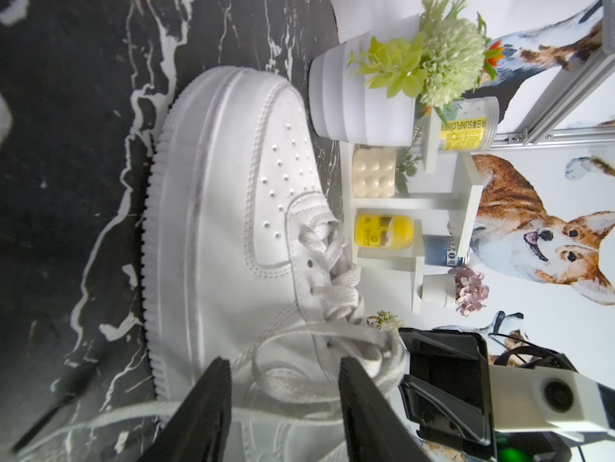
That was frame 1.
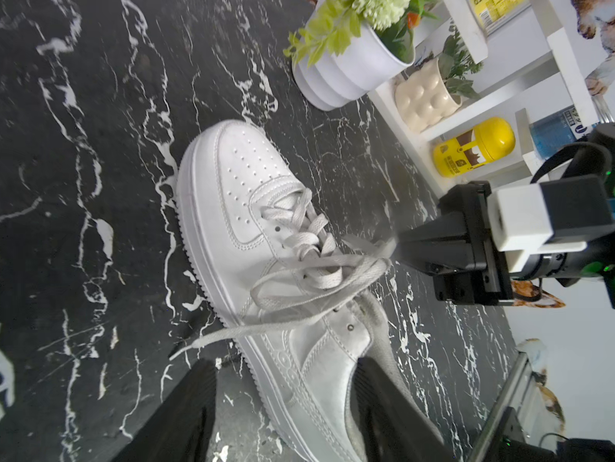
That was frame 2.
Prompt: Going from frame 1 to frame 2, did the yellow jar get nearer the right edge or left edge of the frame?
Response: right edge

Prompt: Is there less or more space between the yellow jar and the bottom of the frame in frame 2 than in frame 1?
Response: more

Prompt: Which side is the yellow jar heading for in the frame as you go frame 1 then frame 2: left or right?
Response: right

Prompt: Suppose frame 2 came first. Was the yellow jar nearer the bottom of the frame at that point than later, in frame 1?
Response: no

